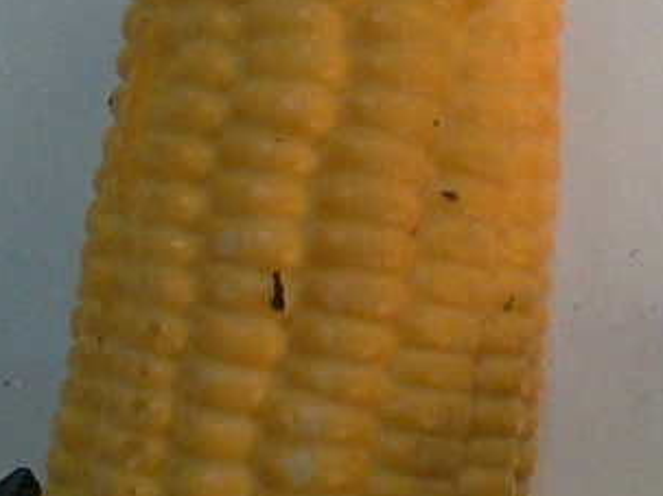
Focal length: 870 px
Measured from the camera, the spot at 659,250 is 0.117 meters away.
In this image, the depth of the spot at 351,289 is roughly 0.071 meters.
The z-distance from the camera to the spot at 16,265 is 0.120 meters.
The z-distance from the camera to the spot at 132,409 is 0.073 meters.
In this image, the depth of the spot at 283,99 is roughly 0.073 meters.
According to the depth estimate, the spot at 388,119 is 0.072 meters from the camera.
